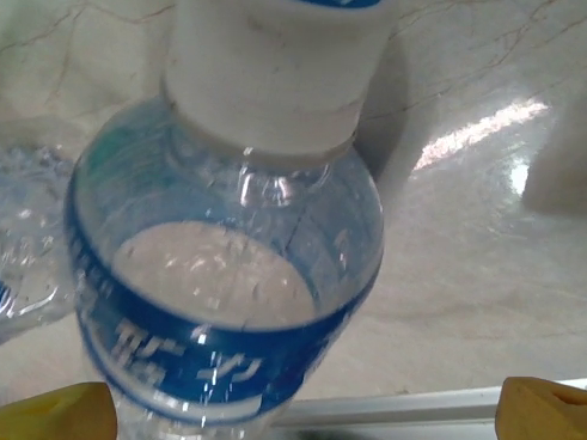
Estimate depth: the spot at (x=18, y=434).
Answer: 68 mm.
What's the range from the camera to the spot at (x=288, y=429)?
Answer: 228 mm.
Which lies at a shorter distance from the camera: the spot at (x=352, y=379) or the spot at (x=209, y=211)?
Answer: The spot at (x=209, y=211).
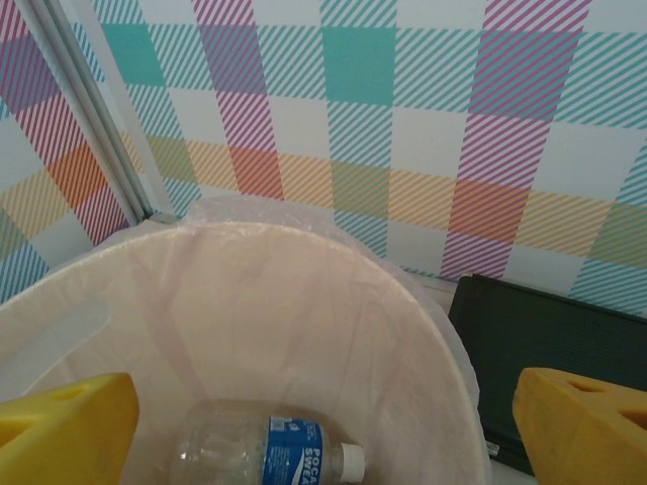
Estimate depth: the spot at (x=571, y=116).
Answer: 411 mm.
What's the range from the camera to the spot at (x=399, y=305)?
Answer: 208 mm.
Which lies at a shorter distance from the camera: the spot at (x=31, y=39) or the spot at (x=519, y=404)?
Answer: The spot at (x=519, y=404).
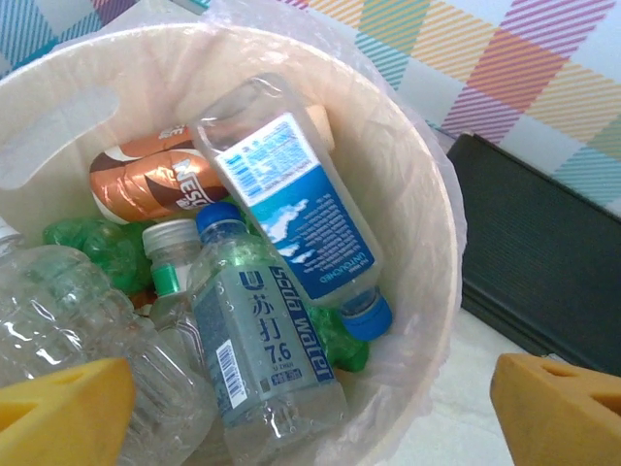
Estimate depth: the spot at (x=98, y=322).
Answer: 182 mm.
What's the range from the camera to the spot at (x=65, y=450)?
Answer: 69 mm.
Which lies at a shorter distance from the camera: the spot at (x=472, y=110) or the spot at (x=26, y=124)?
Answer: The spot at (x=26, y=124).
